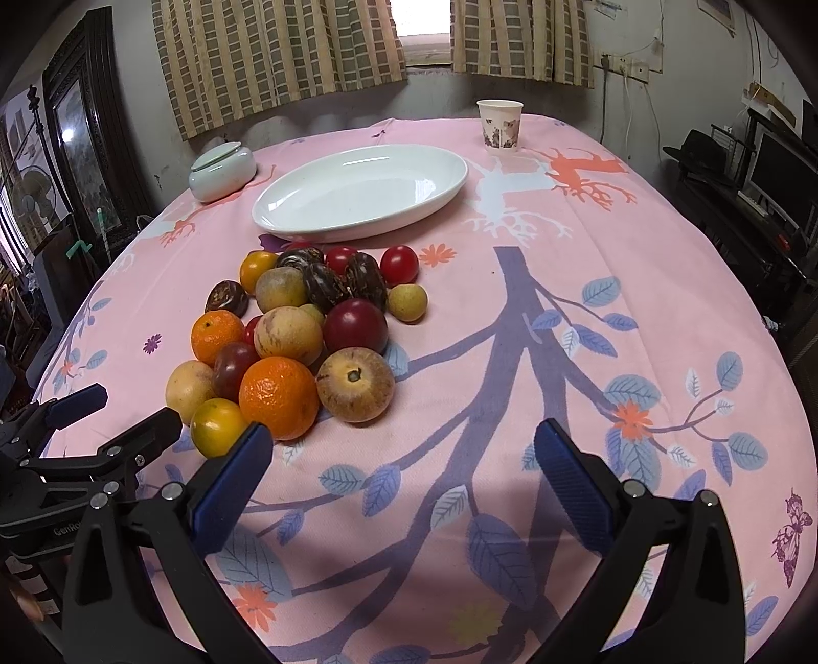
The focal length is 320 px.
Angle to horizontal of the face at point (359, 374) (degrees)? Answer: 22
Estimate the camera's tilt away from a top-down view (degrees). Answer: 40
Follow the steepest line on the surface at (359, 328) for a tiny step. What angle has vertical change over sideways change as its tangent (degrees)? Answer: 43
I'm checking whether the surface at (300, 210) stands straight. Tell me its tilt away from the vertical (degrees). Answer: 85
